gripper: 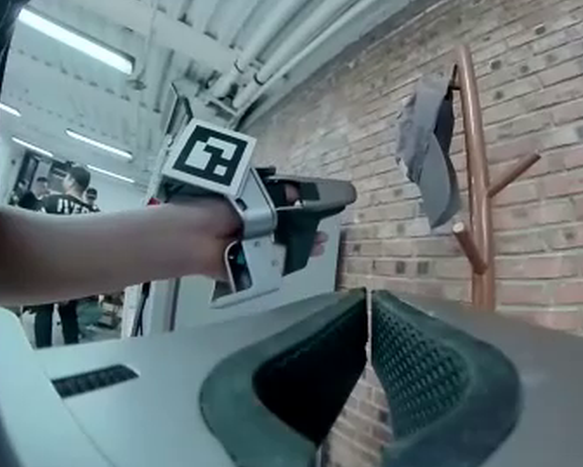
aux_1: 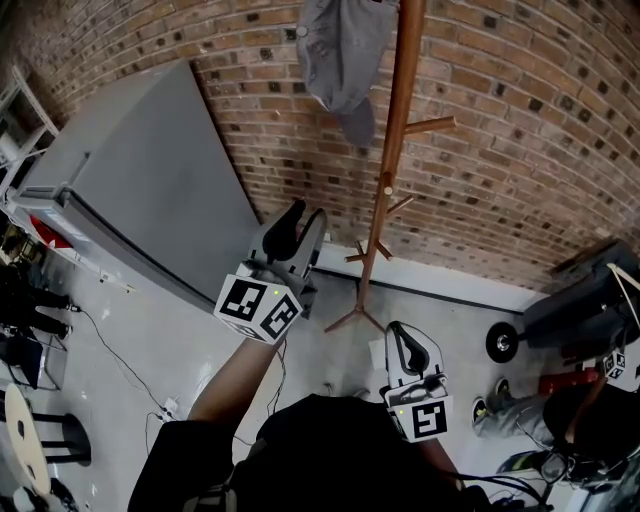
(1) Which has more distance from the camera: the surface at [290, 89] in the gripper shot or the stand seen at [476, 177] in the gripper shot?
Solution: The surface at [290, 89] in the gripper shot
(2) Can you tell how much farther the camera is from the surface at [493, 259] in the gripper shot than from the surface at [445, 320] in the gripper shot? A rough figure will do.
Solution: Approximately 0.21 m
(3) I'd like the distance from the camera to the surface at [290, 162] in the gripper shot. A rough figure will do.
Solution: Approximately 1.49 m
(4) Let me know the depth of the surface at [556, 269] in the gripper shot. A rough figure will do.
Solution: Approximately 0.38 m
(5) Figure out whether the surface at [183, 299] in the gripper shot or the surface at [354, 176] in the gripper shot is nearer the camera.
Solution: The surface at [183, 299] in the gripper shot
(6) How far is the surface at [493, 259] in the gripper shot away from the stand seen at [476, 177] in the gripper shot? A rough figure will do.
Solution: Approximately 0.12 m
